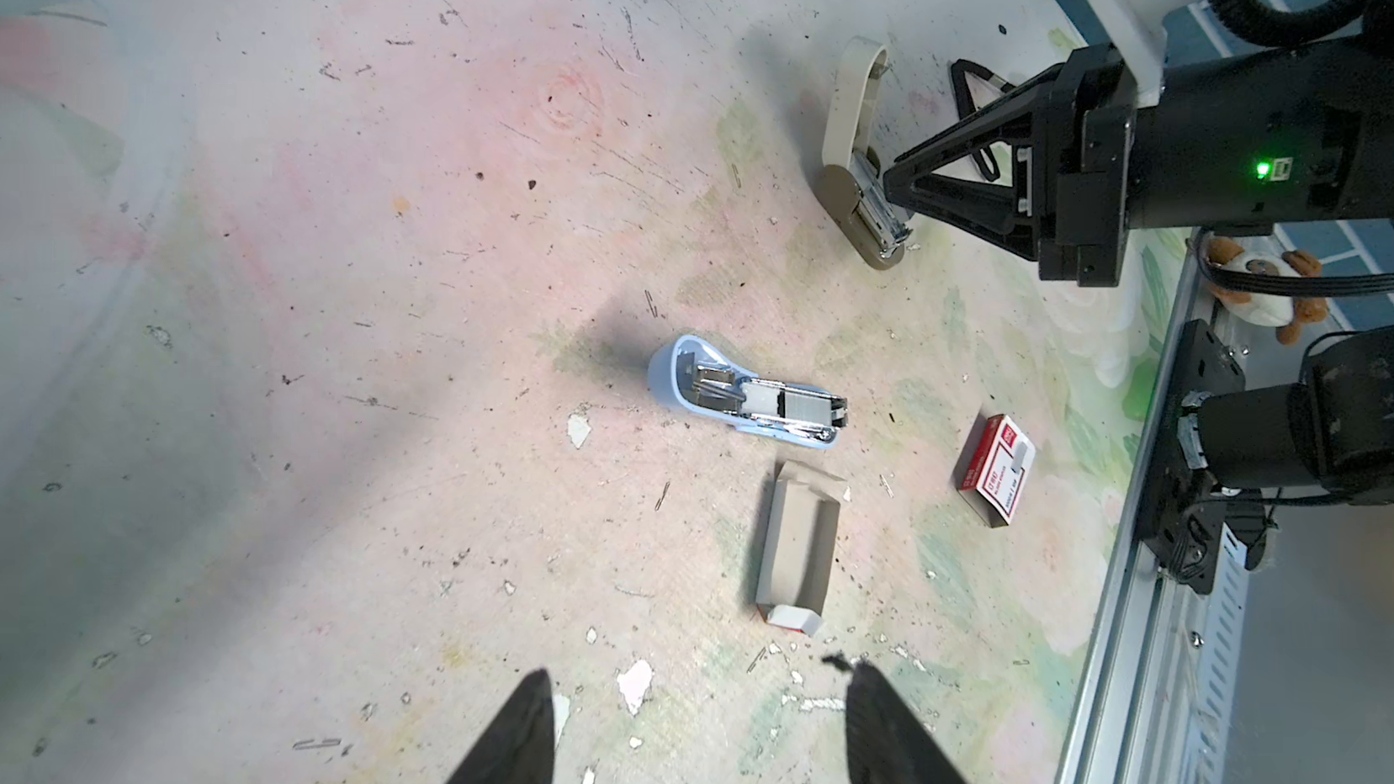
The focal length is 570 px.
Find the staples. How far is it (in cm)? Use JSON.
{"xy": [796, 548], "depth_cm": 26.0}
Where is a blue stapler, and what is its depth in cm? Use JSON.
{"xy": [743, 416], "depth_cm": 24.5}
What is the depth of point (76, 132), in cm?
18.3
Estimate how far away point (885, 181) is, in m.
0.280
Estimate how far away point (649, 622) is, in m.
0.226
